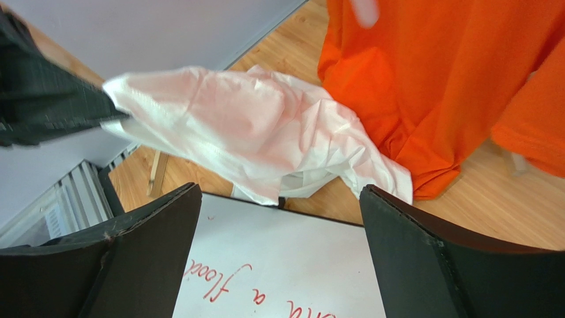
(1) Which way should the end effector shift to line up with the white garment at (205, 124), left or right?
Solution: left
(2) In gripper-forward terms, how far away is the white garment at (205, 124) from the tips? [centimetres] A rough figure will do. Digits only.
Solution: 9
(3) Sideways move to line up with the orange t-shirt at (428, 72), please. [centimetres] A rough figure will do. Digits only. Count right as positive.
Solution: 18
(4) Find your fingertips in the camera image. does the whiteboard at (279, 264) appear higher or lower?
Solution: Lower.
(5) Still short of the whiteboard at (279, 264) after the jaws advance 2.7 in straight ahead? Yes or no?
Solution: No.
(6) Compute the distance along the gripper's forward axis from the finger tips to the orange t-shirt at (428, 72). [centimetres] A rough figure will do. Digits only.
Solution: 21
